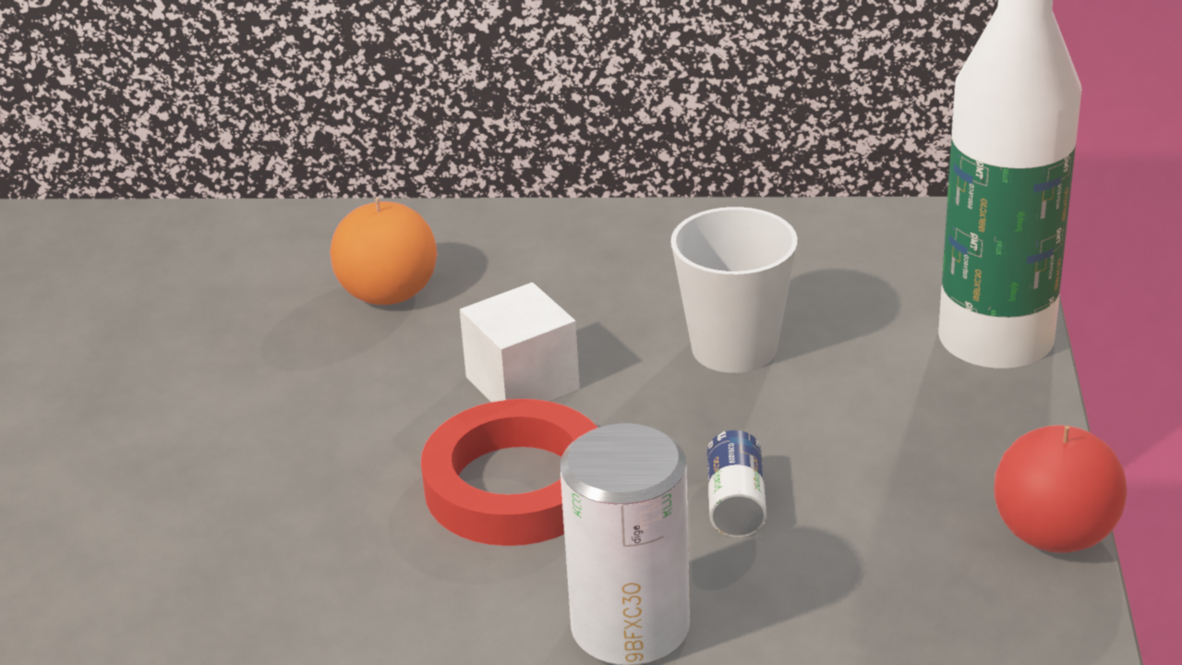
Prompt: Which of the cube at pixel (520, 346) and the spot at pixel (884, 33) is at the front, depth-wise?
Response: The cube at pixel (520, 346).

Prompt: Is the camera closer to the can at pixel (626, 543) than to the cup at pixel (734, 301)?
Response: Yes.

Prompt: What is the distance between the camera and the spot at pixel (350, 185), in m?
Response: Approx. 1.87m.

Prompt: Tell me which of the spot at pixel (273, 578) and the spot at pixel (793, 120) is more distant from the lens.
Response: The spot at pixel (793, 120).

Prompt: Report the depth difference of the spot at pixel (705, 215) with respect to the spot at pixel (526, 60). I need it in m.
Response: Approx. -0.48m.

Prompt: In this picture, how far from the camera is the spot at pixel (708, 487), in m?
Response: Approx. 1.17m.

